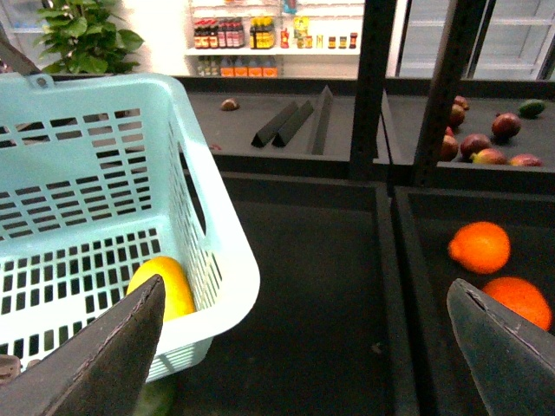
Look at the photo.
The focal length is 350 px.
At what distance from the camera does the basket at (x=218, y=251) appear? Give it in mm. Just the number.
243

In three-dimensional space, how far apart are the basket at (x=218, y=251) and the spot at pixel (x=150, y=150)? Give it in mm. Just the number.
213

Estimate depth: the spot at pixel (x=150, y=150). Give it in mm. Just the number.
399

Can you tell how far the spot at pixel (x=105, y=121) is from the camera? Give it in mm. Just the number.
362

